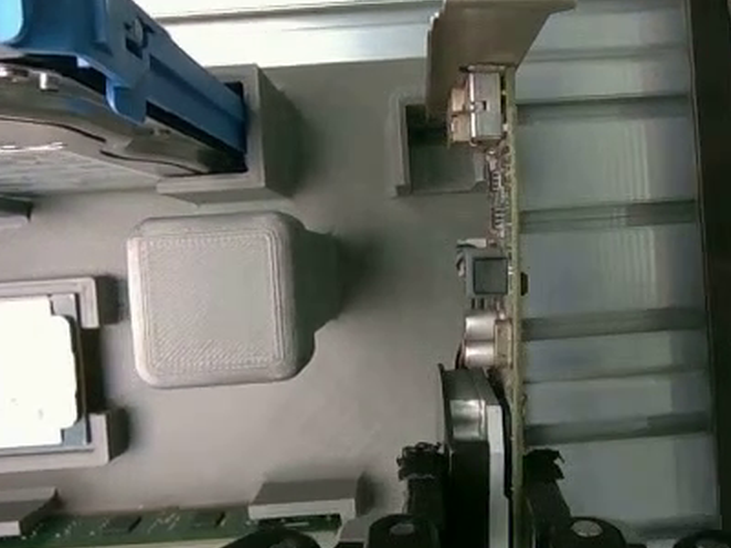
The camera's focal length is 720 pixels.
If I'm looking through this camera, how far away is the gpu at pixel x=497, y=289, in cm? A rough figure will do. Digits only.
Answer: 15
Find the distance between the surface at x=24, y=267 and the gpu at pixel x=497, y=289. In cm, please. A rough figure will do. Digits only.
Answer: 19
Nearer to camera: the surface at x=395, y=273, or the surface at x=52, y=42?
Answer: surface at x=52, y=42
How far off is the surface at x=565, y=73 from the surface at x=137, y=287, in cm? A rough figure will do. Digits only.
Answer: 19
